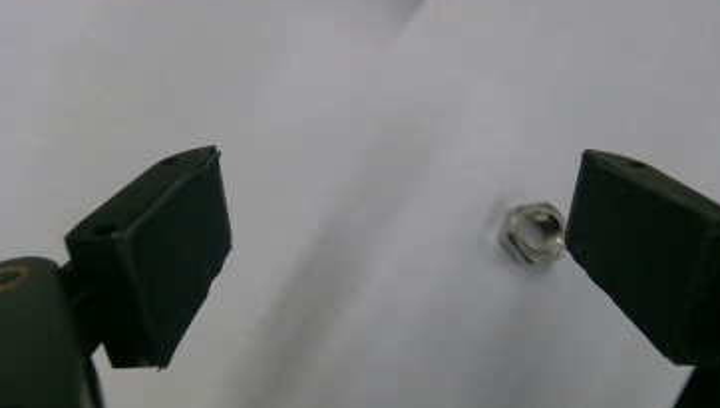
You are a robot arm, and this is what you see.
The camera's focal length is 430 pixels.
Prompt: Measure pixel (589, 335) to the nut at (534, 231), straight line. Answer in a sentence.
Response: In the real scene, pixel (589, 335) and the nut at (534, 231) are separated by 4.5 cm, point to point.

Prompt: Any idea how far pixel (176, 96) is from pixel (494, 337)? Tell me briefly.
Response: Straight-line distance, pixel (176, 96) to pixel (494, 337): 15.1 cm.

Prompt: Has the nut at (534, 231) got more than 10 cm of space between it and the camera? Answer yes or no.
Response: Yes

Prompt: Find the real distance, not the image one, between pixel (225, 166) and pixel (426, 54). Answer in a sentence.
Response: The distance separating pixel (225, 166) and pixel (426, 54) is roughly 9.0 cm.

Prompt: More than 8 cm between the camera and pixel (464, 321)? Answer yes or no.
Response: Yes

